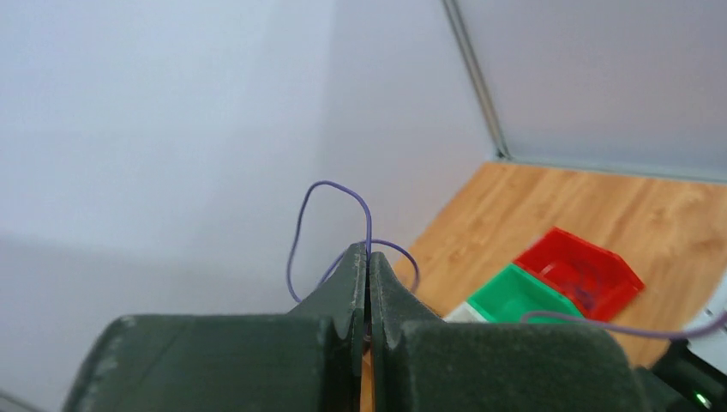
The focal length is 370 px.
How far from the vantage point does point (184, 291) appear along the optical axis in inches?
28.03

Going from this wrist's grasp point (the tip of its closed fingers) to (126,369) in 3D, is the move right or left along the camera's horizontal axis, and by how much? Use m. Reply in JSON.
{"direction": "left", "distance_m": 0.020}

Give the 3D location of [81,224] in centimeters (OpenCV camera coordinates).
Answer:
(-47.1, 2.4, 59.8)

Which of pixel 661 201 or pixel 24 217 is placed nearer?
pixel 24 217

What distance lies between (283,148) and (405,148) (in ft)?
1.116

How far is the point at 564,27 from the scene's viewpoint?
31.97 inches

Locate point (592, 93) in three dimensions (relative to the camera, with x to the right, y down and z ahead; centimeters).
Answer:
(52.9, -27.5, 87.0)

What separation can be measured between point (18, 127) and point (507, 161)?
1.148 metres

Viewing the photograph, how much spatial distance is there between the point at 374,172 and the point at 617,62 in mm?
586

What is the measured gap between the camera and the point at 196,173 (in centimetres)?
68.8

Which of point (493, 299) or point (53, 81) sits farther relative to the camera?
point (493, 299)

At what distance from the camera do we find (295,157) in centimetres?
79.9

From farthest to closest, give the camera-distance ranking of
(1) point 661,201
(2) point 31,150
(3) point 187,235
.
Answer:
(1) point 661,201, (3) point 187,235, (2) point 31,150

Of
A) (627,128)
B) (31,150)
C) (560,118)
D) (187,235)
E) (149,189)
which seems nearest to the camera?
(31,150)

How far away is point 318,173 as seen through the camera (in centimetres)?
83.8

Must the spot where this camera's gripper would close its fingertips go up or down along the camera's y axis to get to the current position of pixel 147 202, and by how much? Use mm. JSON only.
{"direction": "up", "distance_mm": 32}

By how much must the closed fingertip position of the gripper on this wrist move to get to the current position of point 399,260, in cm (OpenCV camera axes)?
(8.1, 12.1, 87.2)

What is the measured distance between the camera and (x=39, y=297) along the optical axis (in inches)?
22.93

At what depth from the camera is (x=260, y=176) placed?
0.760m

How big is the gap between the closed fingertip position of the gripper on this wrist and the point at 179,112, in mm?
636

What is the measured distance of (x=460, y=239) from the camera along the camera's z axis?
966mm

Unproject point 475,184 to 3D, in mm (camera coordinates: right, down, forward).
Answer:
(315, -74, 1107)

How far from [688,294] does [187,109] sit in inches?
36.23

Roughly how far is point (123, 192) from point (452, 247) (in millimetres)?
726

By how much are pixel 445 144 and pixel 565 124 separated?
318 millimetres

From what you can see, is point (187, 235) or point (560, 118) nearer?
point (187, 235)

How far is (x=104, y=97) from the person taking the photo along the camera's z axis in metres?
0.585
